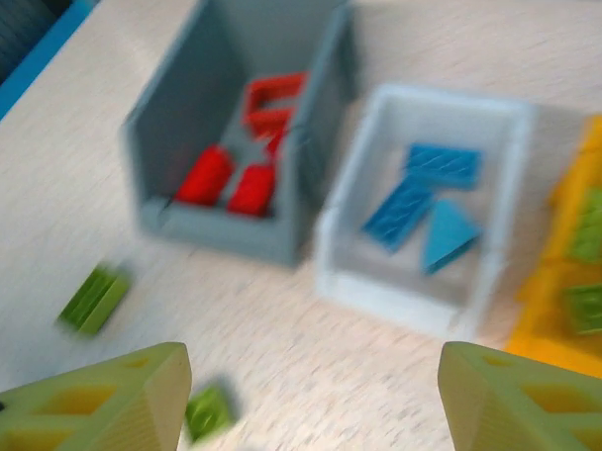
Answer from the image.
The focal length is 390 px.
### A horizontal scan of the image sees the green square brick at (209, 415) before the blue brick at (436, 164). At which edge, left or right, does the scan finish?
right

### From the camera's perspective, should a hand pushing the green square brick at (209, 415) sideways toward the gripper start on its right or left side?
left

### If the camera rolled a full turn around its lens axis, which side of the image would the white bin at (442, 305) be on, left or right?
right

